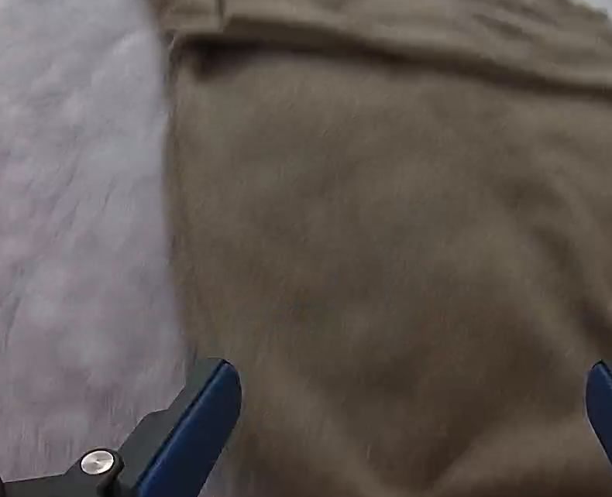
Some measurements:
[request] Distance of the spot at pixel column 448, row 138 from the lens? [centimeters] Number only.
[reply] 25
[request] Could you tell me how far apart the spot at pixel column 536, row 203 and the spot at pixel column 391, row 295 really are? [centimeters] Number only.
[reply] 10
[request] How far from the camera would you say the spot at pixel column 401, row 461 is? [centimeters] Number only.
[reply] 16
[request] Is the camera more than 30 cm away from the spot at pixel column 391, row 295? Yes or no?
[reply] No
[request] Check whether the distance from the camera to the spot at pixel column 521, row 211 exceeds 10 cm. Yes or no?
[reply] Yes
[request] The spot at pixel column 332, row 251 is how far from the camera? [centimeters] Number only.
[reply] 20
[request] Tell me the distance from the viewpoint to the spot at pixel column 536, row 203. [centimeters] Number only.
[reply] 23
